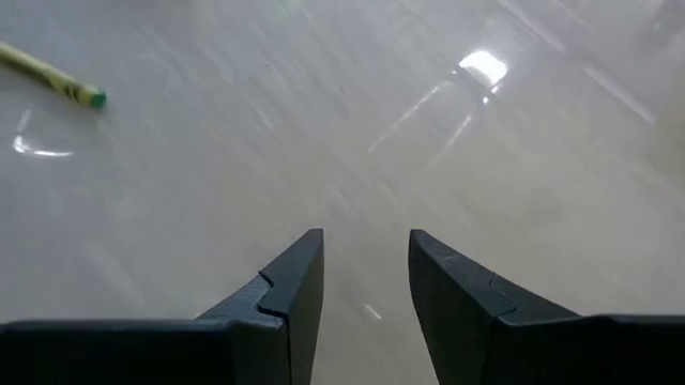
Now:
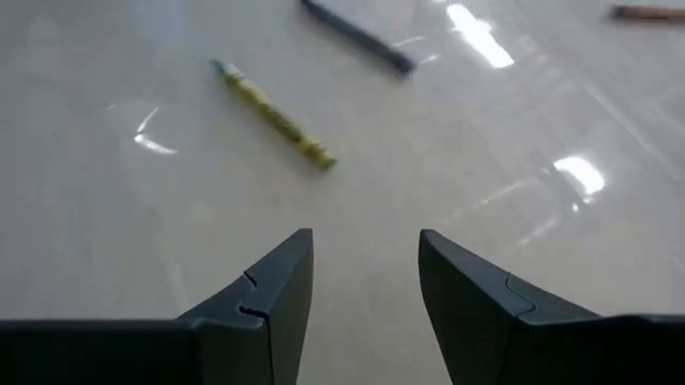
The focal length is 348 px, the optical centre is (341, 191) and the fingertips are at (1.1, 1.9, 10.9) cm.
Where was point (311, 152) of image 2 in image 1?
[69, 91]
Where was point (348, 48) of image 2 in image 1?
out of view
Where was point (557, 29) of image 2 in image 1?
out of view
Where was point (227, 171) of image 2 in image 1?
out of view
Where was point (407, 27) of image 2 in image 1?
out of view
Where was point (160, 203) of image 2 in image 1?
out of view
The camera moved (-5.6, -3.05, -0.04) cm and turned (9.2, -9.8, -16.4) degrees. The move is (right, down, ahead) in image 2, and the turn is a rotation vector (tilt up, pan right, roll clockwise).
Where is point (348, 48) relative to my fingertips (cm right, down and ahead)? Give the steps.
Same point in image 1: out of view, so can't triangulate
Depth ≈ 21.3 cm
Right of the camera = (x - centre x) × depth / focal length = (348 - 341) × 21.3 / 348 = 0.4 cm
Down from the camera = (y - centre y) × depth / focal length = (48 - 191) × 21.3 / 348 = -8.8 cm
From the fingertips = (right, down, depth) - fingertips = (0.4, -8.8, 21.3) - (1.1, 1.9, 10.9) = (-0.7, -10.7, 10.4) cm
Between the fingers? no
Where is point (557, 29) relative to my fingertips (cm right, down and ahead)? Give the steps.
Same point in image 1: out of view, so can't triangulate
Depth ≈ 25.0 cm
Right of the camera ≈ 15.8 cm
Down from the camera ≈ -11.8 cm
From the fingertips = (right, down, depth) - fingertips = (15.8, -11.8, 25.0) - (1.1, 1.9, 10.9) = (14.7, -13.7, 14.1) cm
Between the fingers? no
